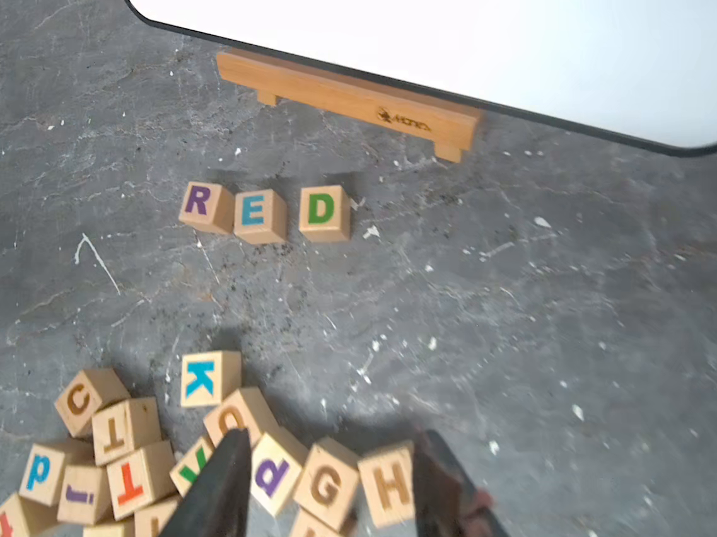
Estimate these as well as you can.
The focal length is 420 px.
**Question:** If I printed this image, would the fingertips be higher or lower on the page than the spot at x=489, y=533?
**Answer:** higher

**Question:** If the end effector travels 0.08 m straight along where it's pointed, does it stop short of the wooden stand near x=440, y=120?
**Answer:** yes

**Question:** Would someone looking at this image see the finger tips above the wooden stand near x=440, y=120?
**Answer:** no

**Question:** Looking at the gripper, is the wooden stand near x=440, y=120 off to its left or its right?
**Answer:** right

